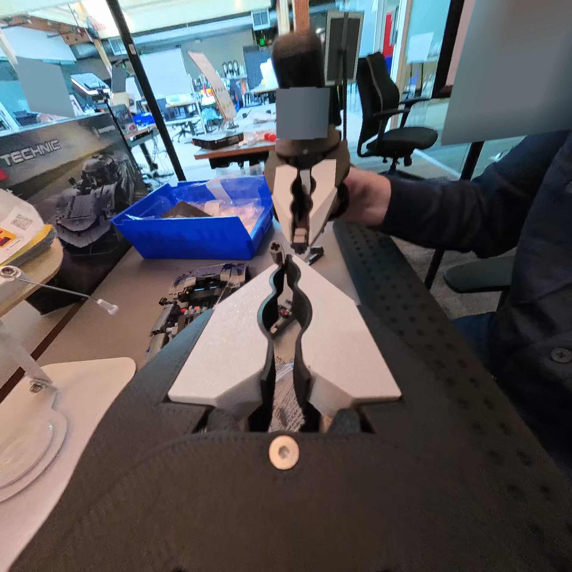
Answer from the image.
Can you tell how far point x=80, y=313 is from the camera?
Looks like 43.3 centimeters.
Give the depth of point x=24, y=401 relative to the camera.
I'd say 30.7 centimeters.
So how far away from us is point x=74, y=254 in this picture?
The camera is 45.5 centimeters from point x=74, y=254.
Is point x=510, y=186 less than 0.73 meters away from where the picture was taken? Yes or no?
Yes
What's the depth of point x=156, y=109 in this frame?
The depth is 127.8 centimeters.
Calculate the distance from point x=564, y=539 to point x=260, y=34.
Best guess: 717.6 centimeters.
